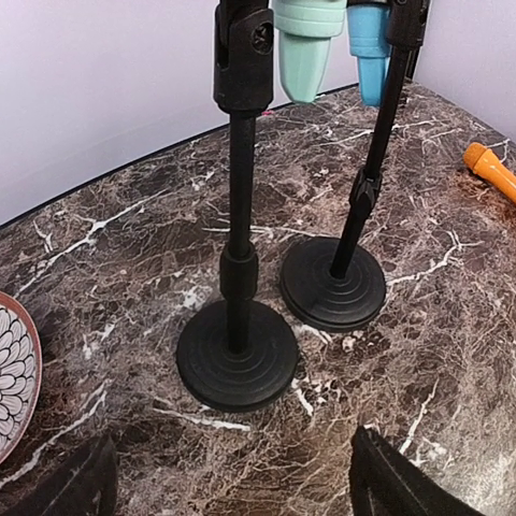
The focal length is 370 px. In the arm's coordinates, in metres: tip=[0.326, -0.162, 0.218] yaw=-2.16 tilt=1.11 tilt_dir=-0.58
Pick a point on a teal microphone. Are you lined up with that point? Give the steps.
Teal microphone: pixel (306, 24)
Spot straight below the gripper: (235, 495)
Gap right in the image ≈ 0.032 m
Gap up in the image ≈ 0.136 m
Image right, in the arm's axes = (cos(yaw), sin(yaw)) = (cos(-2.16), sin(-2.16)) = (-0.556, -0.831)
Image up, in the arm's axes = (-sin(yaw), cos(yaw)) = (0.831, -0.556)
Move = gap right × image right + gap up × image up = 0.032 × (-0.556, -0.831) + 0.136 × (0.831, -0.556) = (0.095, -0.102) m
Target = tip + move = (0.326, -0.162) + (0.095, -0.102) = (0.421, -0.264) m
Length of the move = √(0.095² + (-0.102)²) = 0.139 m
Lined up (within 0.02 m)? 0.139 ≥ 0.02, so no
